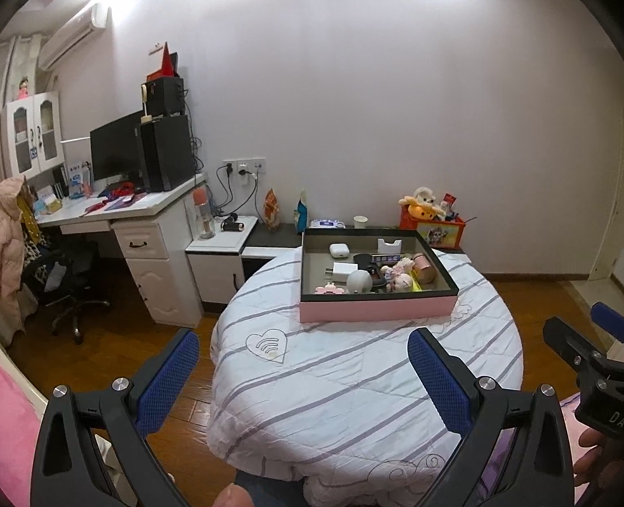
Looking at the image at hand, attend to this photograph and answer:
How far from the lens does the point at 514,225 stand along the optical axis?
1390 millimetres

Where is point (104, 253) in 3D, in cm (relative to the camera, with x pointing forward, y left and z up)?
(171.9, 187.9, 0.9)

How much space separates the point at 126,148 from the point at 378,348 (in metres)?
1.604

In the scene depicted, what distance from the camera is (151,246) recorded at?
98.4cm

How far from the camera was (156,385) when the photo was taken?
2.59 inches

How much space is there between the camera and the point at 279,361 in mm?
341

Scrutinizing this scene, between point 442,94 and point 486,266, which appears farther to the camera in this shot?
point 486,266

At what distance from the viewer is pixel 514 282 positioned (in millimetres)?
1597

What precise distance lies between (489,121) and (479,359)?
1.460m

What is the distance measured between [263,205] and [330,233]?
0.947 m

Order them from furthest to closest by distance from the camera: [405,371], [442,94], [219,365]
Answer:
[442,94]
[219,365]
[405,371]

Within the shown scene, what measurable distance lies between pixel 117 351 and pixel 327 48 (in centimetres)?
203.7

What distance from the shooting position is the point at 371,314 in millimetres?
410

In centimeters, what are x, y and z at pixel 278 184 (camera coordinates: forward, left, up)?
(138.5, 18.6, 39.3)

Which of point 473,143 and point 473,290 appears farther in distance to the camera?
point 473,143

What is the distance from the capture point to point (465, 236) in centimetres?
147.3

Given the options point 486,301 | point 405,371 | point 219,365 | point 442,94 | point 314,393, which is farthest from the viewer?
point 442,94

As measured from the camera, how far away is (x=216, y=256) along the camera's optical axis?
118.0 centimetres

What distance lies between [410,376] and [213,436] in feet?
1.045

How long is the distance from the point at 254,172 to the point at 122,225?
76.7 cm

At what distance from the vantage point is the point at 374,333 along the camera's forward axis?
15.40 inches

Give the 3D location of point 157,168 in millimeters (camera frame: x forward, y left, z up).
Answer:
(999, 742, 418)

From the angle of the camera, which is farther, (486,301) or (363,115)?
(363,115)
